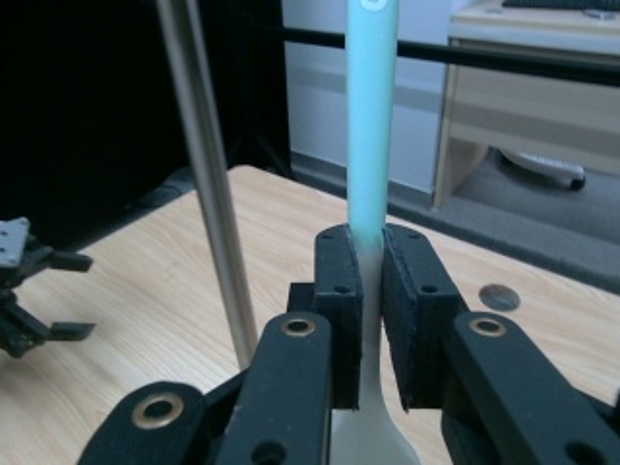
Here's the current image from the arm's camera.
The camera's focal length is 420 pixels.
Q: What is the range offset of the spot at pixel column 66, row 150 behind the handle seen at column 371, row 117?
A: 51.7 inches
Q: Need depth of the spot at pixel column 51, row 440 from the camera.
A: 16.0 inches
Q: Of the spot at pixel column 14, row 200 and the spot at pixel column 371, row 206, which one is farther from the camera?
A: The spot at pixel column 14, row 200
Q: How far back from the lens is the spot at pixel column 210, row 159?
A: 9.0 inches
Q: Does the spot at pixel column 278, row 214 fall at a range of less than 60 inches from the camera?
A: Yes
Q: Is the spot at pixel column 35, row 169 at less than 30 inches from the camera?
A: No
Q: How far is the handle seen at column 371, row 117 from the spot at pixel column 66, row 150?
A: 61.3 inches
